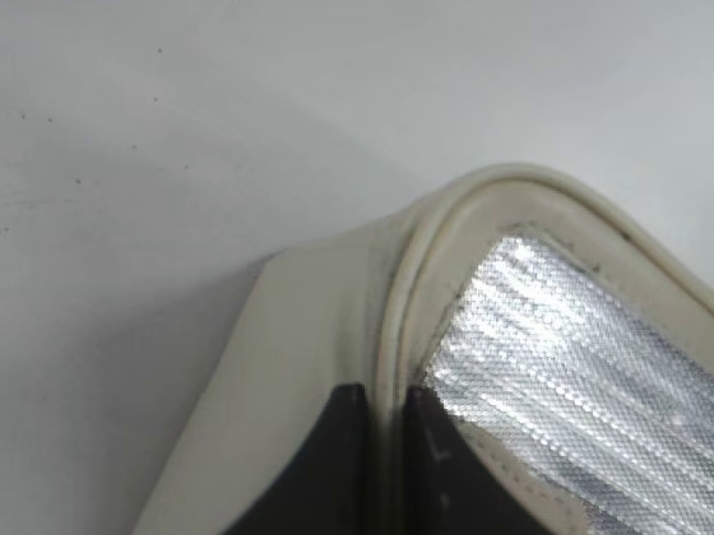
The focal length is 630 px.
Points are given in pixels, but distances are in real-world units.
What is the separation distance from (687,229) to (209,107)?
0.240 m

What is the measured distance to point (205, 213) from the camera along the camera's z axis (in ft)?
0.825

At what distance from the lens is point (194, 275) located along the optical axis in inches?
9.78

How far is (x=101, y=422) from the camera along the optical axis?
23.6cm

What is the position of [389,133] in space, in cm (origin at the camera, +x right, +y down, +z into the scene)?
(1.4, -5.9, 27.6)

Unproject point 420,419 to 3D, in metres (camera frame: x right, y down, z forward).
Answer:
(0.010, 0.024, 0.100)

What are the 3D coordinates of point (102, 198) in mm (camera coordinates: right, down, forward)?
(-96, -26, 241)

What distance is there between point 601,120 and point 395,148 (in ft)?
0.360

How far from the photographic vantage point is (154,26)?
0.821 ft

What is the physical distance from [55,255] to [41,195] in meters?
0.023

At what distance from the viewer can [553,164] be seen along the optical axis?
29.9 cm

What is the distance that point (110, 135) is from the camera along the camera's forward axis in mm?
243

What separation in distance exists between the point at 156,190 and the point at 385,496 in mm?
177

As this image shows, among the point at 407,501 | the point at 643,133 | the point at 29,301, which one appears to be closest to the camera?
the point at 407,501

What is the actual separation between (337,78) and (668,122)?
17.5 centimetres

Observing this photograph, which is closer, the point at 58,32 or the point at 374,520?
the point at 374,520

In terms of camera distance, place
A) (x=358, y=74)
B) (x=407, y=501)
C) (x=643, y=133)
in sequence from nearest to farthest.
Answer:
(x=407, y=501), (x=358, y=74), (x=643, y=133)

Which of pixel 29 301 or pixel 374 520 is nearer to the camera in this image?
pixel 374 520

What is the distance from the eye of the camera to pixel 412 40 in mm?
282

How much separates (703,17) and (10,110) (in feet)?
1.093

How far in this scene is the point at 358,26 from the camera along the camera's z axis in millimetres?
275

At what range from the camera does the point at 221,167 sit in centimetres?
25.4

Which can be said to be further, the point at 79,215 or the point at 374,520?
the point at 79,215
